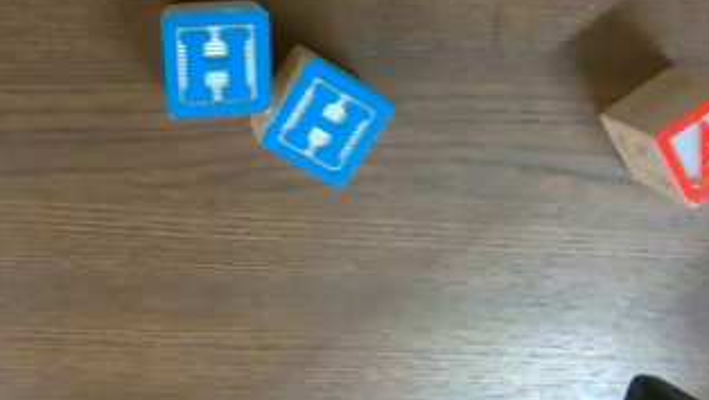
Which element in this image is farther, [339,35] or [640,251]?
[640,251]

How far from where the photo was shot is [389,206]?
268 mm

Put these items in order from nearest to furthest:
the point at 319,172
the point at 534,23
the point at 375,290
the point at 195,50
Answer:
the point at 195,50
the point at 319,172
the point at 534,23
the point at 375,290

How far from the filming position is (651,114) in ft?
0.843

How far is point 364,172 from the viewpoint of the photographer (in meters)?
0.262

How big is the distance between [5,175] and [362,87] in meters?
0.122

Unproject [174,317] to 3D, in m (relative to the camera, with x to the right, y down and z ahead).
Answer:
(-0.066, 0.043, 0.264)

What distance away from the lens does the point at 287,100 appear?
215mm

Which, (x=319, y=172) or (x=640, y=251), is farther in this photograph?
(x=640, y=251)

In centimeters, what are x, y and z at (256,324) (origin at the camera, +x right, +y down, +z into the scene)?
(-3.7, 4.6, 27.2)

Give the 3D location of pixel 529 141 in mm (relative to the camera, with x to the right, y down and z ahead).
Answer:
(59, -21, 272)

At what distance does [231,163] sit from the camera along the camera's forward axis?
0.249 m

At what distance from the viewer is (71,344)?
0.846 ft

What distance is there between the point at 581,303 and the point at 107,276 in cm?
17.9

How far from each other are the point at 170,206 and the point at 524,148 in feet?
0.413

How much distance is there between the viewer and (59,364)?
0.851 feet

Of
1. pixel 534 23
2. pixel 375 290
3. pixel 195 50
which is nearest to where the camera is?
pixel 195 50

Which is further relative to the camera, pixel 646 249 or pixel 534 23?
pixel 646 249

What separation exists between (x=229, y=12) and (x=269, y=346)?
13.1 cm

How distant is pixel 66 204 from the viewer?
24.0 cm

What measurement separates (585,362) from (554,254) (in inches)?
1.99

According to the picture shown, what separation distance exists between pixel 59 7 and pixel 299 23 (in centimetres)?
7.7

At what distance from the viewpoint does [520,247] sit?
285 mm
